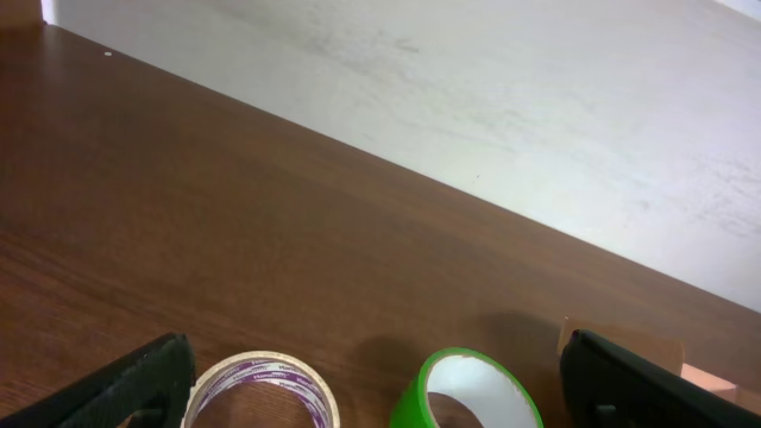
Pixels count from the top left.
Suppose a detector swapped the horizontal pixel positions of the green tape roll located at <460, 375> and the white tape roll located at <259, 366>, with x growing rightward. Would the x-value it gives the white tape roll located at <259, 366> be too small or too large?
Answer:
too large
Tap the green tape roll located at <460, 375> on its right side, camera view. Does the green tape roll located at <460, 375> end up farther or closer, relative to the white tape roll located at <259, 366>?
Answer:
closer
